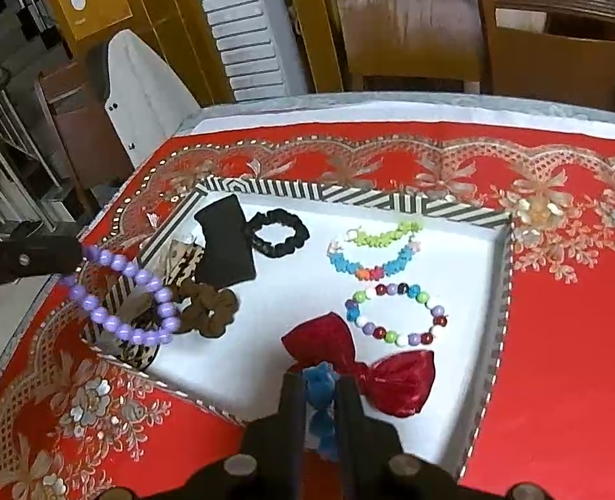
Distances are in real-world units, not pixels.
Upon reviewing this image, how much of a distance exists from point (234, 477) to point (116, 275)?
407 millimetres

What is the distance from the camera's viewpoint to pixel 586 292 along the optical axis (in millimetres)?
278

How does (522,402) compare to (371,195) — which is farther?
(371,195)

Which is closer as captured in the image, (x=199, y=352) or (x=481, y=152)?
(x=199, y=352)

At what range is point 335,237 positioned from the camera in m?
0.379

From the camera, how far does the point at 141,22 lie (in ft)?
3.192

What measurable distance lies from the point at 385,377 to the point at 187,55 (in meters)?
1.159

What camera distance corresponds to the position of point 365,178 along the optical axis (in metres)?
0.440

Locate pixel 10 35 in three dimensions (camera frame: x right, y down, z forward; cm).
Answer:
(-262.8, -198.5, 248.0)

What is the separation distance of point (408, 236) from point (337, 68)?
2.820 ft

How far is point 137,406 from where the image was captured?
30.0 centimetres

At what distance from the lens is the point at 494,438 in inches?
8.80

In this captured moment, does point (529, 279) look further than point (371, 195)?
No

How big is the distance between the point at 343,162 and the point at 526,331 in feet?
0.950

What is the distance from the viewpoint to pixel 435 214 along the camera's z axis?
0.346 metres

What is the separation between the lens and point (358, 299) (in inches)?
12.70

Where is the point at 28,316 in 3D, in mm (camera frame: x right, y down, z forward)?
(-356, 77, 419)

